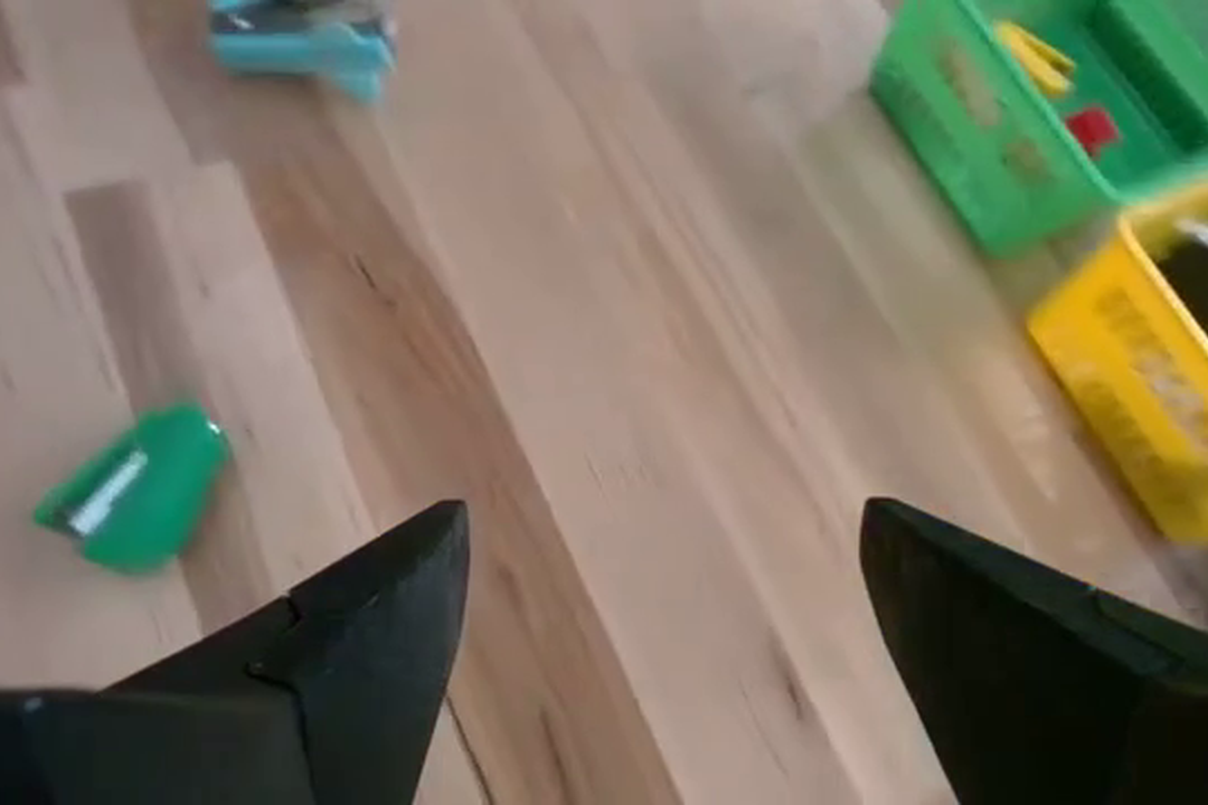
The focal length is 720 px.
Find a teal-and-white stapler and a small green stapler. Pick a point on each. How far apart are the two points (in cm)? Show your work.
Teal-and-white stapler: at (305, 41), depth ≈ 21.5 cm
Small green stapler: at (133, 486), depth ≈ 16.1 cm
Gap in the image plane ≈ 12.9 cm
Depth gap = 21.5 − 16.1 = 5.4 cm
Distance = √(gap in the image plane² + depth gap²) = √(12.9² + 5.4²) = 14.0 cm
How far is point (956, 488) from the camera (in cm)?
23.2
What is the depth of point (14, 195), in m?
0.194
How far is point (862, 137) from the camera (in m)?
0.278
